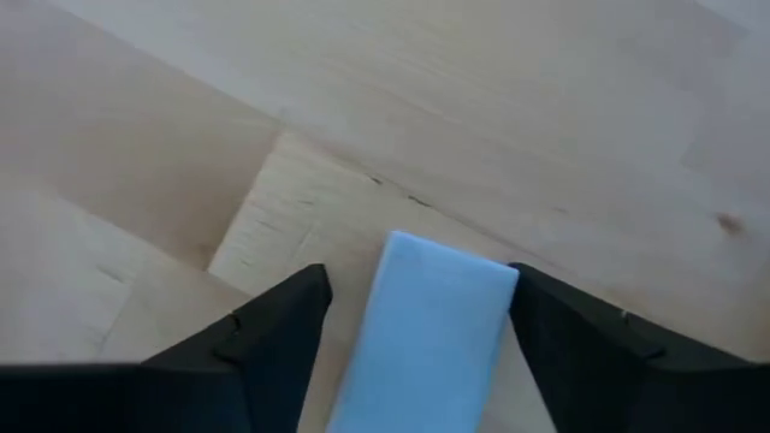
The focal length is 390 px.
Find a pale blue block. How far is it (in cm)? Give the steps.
Location: (420, 343)
Opposite edges: (359, 330), (491, 372)
Span in pixels = √((491 − 359)² + (372 − 330)²) = 139 px
Real span ≈ 3.3 cm
Depth = focal length × real span ÷ span in pixels = 390 × 3.3 ÷ 139 = 9.3 cm
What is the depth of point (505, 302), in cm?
9.5
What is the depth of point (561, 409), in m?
0.080
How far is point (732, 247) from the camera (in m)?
0.114
